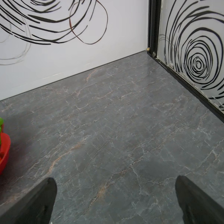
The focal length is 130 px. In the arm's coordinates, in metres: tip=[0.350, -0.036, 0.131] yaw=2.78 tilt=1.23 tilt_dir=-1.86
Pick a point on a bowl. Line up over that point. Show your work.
Bowl: pixel (5, 144)
Going straight down, the gripper lands at: (132, 210)
Offset right in the picture: about -0.240 m
Offset up in the picture: about 0.096 m
Picture right, in the arm's axes = (cos(yaw), sin(yaw)) = (cos(2.78), sin(2.78)) = (-0.935, 0.354)
Picture up, in the arm's axes = (-sin(yaw), cos(yaw)) = (-0.354, -0.935)
Move = offset right * picture right + offset up * picture up = -0.240 * (-0.935, 0.354) + 0.096 * (-0.354, -0.935) = (0.190, -0.175) m
New position = tip + move = (0.350, -0.036) + (0.190, -0.175) = (0.540, -0.211) m
Length of the move = sqrt(0.190^2 + (-0.175)^2) = 0.258 m
Lined up to begin with (within 0.02 m)? 0.258 >= 0.02, so no
